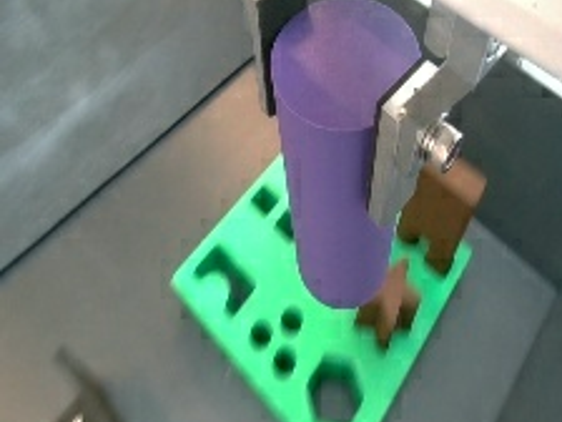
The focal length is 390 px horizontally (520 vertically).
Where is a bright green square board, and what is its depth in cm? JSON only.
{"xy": [299, 350], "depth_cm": 37.8}
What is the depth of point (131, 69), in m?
0.533
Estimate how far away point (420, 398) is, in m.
0.408
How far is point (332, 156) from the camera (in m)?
0.125
